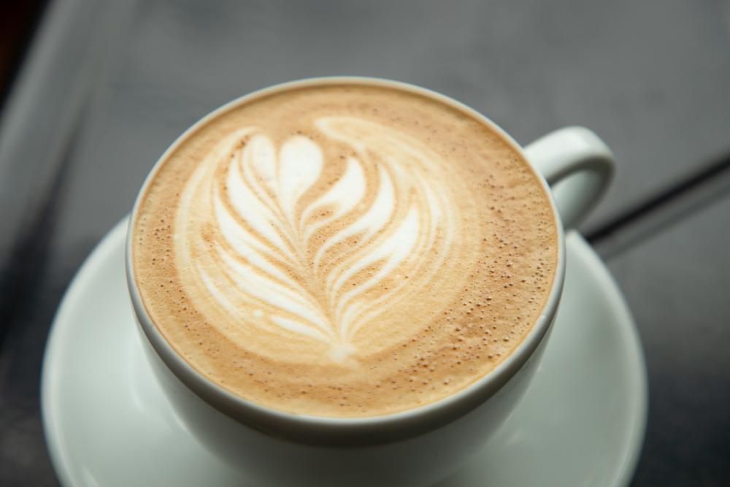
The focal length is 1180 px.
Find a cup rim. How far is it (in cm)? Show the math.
Pixel: (369, 423)
Edges: (139, 320), (552, 320)
Size in the image = 552 - 139 = 413 px
True size ≈ 8.8 cm
Depth = focal length * true size / size in the image = 1180 * 8.8 / 413 = 25.1 cm
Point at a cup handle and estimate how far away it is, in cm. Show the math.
Pixel: (573, 170)
Edges: (561, 128), (585, 217)
Size in the image = sqrt((585 - 561)^2 + (217 - 128)^2) = 92 px
True size ≈ 2.4 cm
Depth = focal length * true size / size in the image = 1180 * 2.4 / 92 = 30.8 cm
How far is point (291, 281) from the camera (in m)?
0.28
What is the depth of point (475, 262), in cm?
28.3
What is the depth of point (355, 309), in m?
0.27
